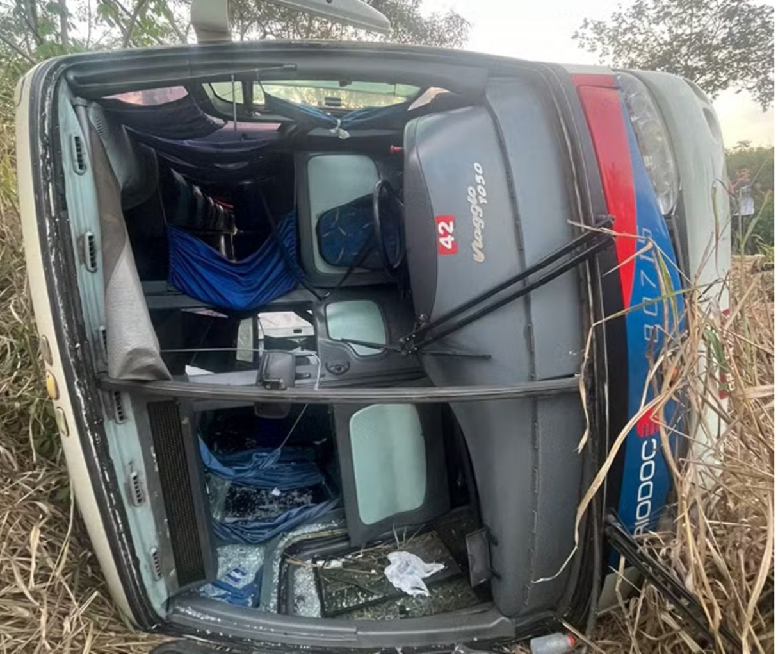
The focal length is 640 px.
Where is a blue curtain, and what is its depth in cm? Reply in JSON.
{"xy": [346, 122], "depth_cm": 332.9}
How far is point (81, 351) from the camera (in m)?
2.26
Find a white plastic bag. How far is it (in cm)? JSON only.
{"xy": [410, 573], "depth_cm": 299.1}
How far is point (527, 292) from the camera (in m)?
2.24
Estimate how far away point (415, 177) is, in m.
2.49
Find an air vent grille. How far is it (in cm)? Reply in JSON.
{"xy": [177, 491], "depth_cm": 265.0}
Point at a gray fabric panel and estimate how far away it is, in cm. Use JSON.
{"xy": [122, 286], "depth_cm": 234.7}
